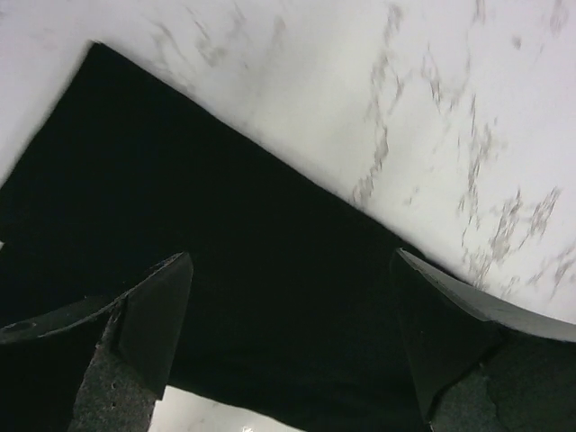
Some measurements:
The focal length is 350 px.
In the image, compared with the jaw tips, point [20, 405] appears lower.
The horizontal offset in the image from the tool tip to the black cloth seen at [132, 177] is 0.104 meters left.
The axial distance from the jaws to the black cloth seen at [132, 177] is 0.087 meters.
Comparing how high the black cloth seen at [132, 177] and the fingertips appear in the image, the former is higher.
